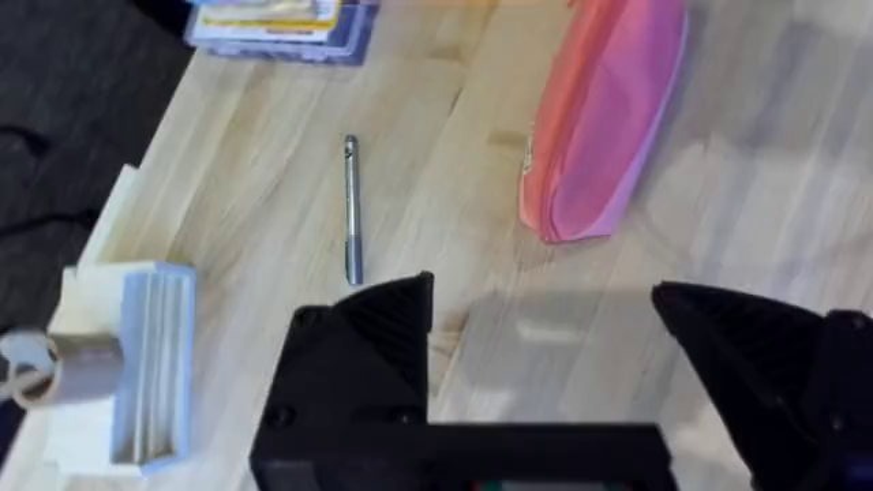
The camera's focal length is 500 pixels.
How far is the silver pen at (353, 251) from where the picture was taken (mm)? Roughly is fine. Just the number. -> 450
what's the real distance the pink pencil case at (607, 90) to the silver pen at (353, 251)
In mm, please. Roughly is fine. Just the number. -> 246
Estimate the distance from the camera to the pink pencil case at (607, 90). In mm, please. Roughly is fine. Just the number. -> 338
